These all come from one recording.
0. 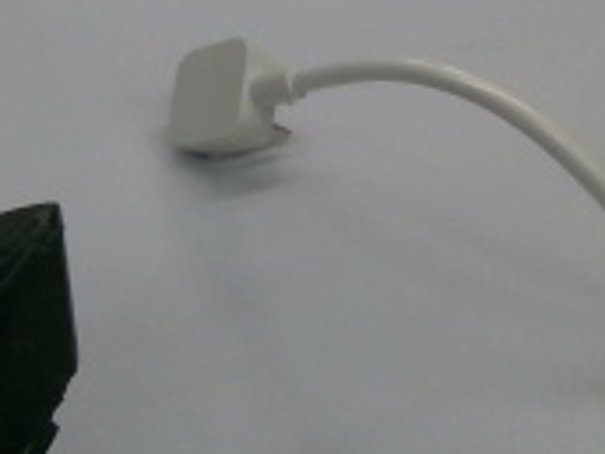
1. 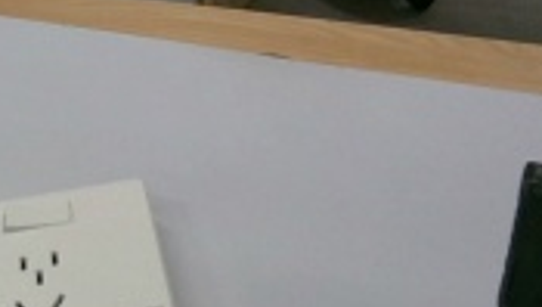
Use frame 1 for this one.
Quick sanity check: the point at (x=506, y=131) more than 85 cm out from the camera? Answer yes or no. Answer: no
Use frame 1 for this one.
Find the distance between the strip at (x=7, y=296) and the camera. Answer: Maybe 24.2 cm.
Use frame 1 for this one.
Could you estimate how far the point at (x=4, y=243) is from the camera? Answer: 26.5 cm from the camera.
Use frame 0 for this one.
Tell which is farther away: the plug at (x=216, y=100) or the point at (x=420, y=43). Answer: The point at (x=420, y=43).
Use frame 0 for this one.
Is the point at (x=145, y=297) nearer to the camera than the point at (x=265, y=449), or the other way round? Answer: Going with the point at (x=265, y=449).
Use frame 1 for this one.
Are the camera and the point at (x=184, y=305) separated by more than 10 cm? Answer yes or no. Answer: yes
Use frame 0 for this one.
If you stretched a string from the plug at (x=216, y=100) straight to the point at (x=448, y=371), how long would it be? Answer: Somewhere around 11.4 cm.
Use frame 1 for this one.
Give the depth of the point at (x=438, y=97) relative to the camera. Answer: Roughly 39.8 cm.
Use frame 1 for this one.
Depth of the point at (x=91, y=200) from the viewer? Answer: The camera is 28.7 cm from the point at (x=91, y=200).
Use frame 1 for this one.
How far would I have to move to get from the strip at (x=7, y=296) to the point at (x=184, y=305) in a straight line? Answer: Best guess: 7.1 cm.
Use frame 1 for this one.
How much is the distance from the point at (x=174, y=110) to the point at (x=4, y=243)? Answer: Looks like 14.8 cm.
